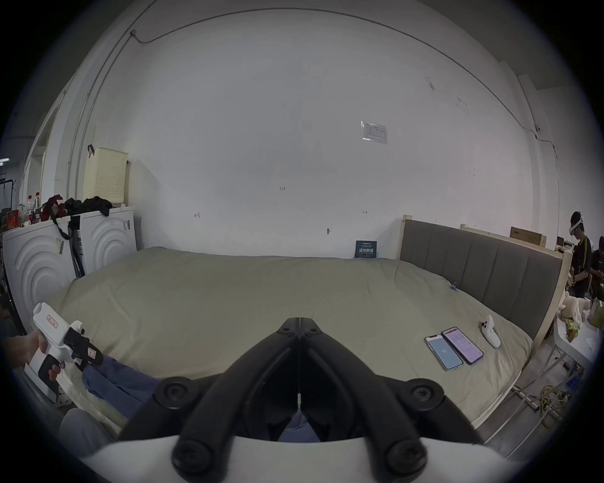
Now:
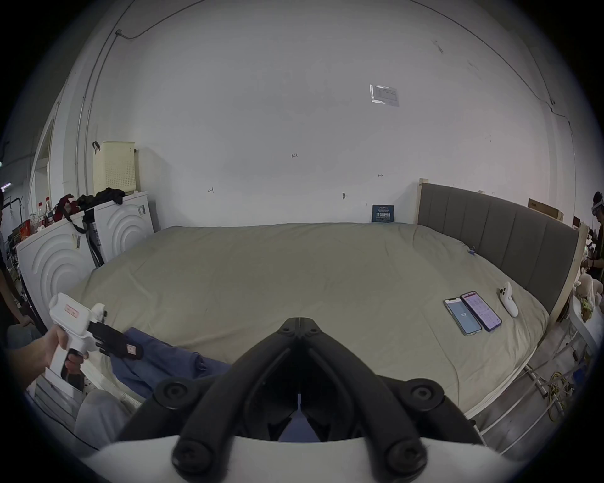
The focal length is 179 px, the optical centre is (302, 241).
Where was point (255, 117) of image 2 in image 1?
[247, 146]
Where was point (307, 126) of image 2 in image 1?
[297, 160]
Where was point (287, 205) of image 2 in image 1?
[271, 237]
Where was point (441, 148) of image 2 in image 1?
[425, 185]
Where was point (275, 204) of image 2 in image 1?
[259, 235]
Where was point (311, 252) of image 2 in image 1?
[294, 288]
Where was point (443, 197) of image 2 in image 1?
[425, 234]
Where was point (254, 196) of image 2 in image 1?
[240, 226]
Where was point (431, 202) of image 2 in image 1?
[414, 238]
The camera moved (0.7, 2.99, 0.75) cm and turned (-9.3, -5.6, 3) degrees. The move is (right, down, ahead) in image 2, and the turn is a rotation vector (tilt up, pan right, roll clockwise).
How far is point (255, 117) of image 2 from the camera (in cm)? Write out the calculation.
Match in image 1: (247, 146)
Lens distortion: too large to triangulate
Depth ≈ 100.7 cm
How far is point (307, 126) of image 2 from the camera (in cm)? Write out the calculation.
Match in image 1: (297, 160)
Lens distortion: too large to triangulate
Depth ≈ 103.3 cm
